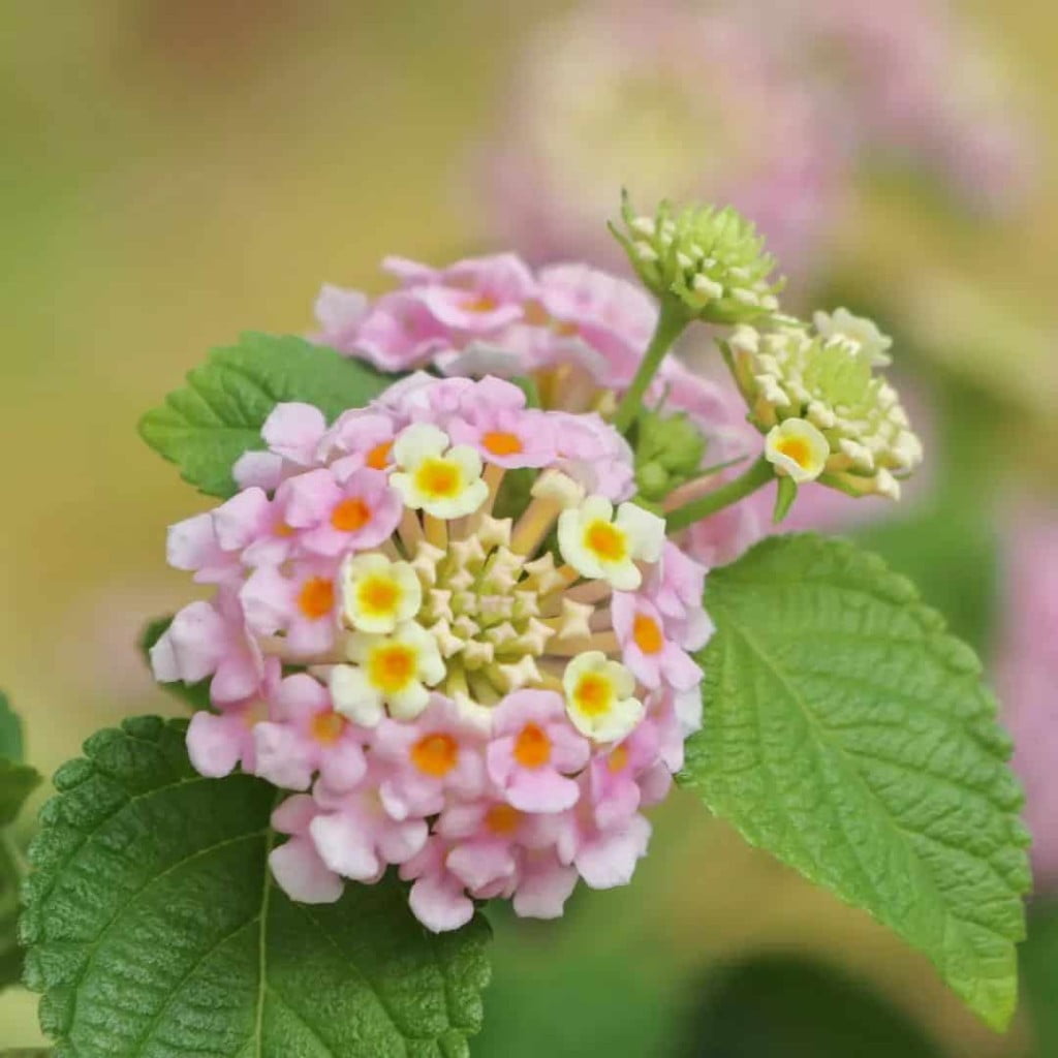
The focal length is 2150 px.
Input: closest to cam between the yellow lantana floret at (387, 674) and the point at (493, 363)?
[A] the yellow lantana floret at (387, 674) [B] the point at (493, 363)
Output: A
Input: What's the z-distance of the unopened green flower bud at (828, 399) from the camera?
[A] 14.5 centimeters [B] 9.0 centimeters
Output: A
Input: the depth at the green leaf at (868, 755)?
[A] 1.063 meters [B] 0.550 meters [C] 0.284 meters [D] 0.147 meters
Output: D
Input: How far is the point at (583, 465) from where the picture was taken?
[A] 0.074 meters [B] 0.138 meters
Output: B
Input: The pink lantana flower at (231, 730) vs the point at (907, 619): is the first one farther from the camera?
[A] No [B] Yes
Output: A
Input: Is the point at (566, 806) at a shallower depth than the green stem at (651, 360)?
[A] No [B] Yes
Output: B
